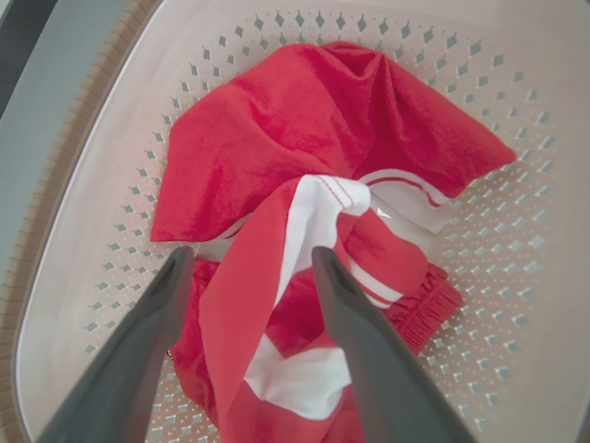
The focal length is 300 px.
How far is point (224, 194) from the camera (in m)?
0.175
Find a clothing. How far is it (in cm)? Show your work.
Location: (297, 123)
Edge pixels: (189, 397), (413, 75)
Size in pixels = √((413 − 189)² + (397 − 75)²) = 392 px
Real size ≈ 23.8 cm
Depth = focal length × real size ÷ size in pixels = 300 × 23.8 ÷ 392 = 18.2 cm
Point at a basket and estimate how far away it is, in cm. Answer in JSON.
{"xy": [572, 184], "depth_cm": 11.9}
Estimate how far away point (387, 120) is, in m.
0.183
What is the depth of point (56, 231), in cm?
13.8
